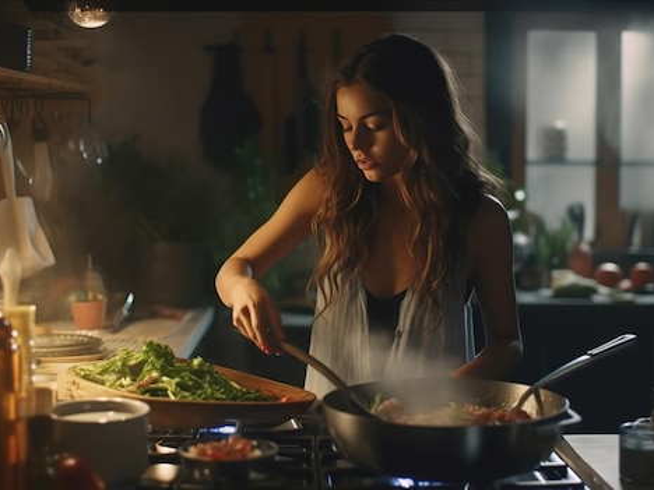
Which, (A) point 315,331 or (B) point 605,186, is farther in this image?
(B) point 605,186

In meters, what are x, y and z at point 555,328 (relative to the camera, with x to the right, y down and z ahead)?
(0.83, 0.30, 3.87)

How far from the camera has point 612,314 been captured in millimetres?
3887

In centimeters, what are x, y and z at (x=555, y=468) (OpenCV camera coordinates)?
(33, 32, 152)

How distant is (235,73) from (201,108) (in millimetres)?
193

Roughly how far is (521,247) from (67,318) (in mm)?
1751

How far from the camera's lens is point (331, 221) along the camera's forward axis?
85.2 inches

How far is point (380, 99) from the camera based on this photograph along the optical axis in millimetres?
1986

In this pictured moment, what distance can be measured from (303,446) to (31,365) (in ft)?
1.48

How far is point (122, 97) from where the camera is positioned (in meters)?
4.27

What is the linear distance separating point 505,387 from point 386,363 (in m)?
0.57

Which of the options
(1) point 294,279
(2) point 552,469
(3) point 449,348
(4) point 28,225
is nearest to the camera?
(2) point 552,469

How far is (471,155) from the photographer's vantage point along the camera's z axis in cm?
219

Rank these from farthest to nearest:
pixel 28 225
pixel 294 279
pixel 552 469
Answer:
1. pixel 294 279
2. pixel 28 225
3. pixel 552 469

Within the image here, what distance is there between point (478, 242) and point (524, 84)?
7.98ft

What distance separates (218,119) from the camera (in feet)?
14.0

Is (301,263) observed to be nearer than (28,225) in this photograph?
No

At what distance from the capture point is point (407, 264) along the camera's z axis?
2.19 m

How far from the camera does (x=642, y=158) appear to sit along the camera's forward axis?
4.53m

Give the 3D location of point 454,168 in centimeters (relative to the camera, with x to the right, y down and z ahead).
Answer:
(26, -15, 215)

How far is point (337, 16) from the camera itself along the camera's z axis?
429 centimetres

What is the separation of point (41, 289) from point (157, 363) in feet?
5.02
